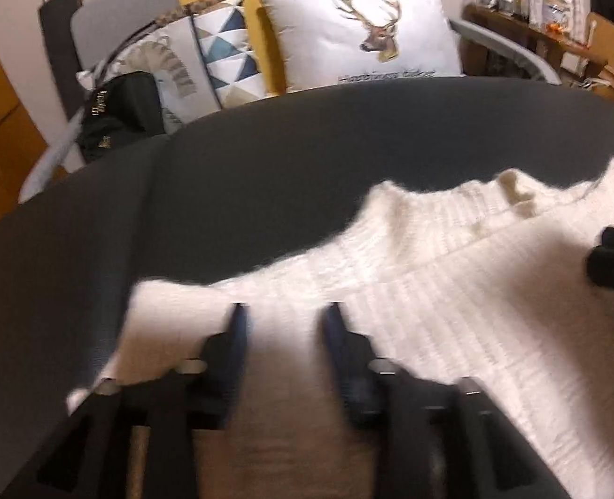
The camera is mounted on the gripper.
### How far is the spot at column 176, row 389 located from the spot at column 213, row 62, in m? Reply in plain English.
The distance from the spot at column 176, row 389 to the spot at column 213, row 62 is 0.703 meters.

### distance camera the spot at column 127, row 127
Use m. Reply in plain English.
The distance from the camera to the spot at column 127, row 127 is 0.514 meters.

### Depth estimate for the spot at column 213, row 62, please. Use m. Reply in plain English.
The camera sees the spot at column 213, row 62 at a depth of 0.549 meters.

